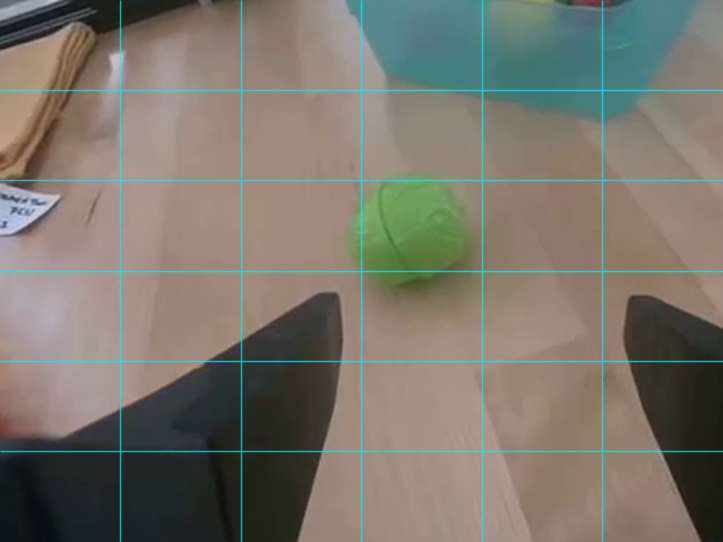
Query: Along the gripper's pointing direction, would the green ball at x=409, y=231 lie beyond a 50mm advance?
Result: Yes.
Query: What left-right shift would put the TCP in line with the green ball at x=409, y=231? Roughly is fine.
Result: Left 22mm.
